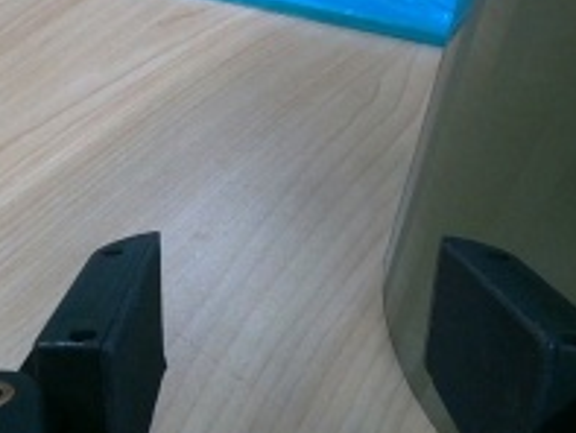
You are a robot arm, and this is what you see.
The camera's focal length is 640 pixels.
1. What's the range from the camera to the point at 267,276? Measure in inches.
Roughly 8.3 inches.
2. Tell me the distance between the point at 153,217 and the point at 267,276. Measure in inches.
Roughly 1.8 inches.
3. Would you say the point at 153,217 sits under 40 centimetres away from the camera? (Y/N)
Y.
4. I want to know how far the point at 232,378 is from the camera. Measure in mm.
Roughly 187 millimetres.
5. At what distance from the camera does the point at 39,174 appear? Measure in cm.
Roughly 22.5 centimetres.
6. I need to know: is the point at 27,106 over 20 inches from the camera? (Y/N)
N.
